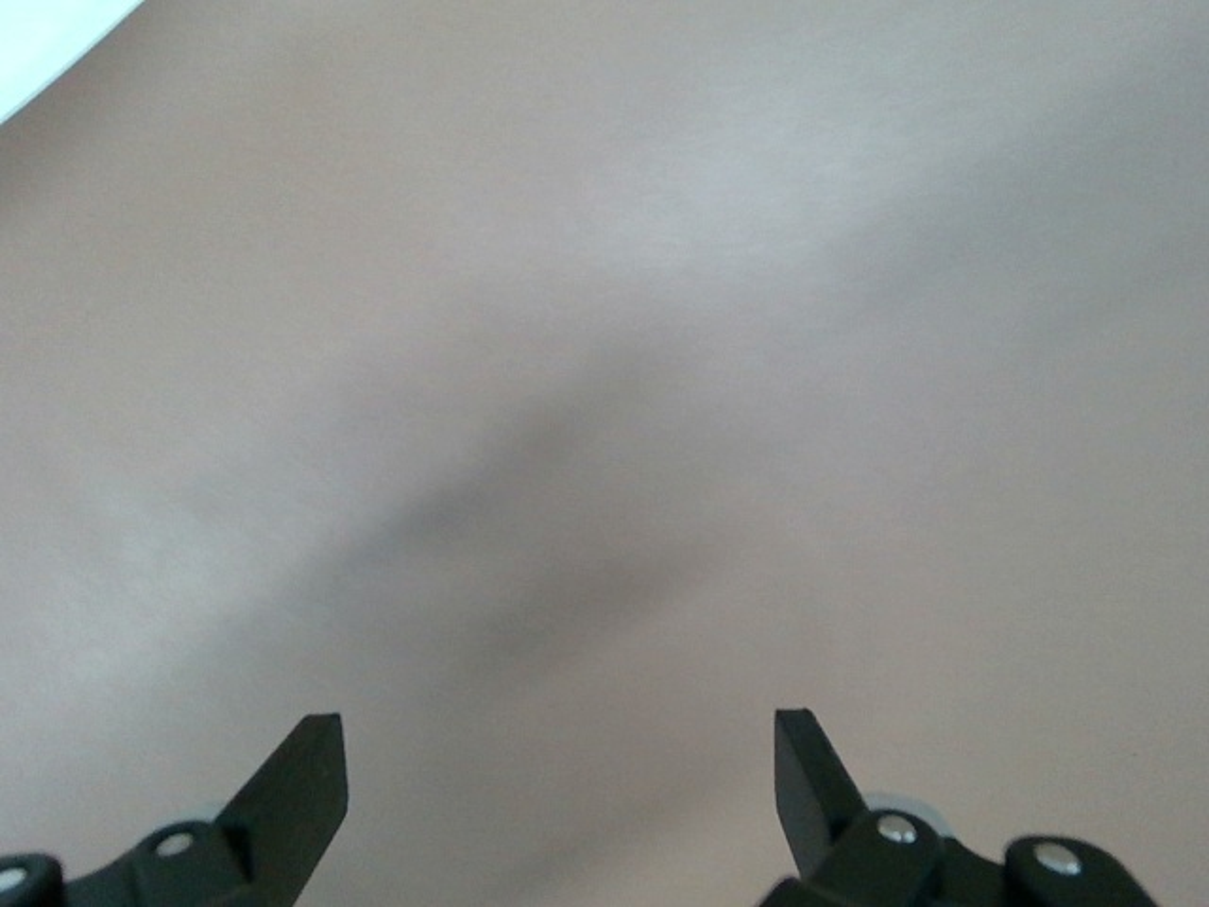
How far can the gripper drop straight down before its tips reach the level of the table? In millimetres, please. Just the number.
200

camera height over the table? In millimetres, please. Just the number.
346

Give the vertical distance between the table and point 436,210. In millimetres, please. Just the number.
0

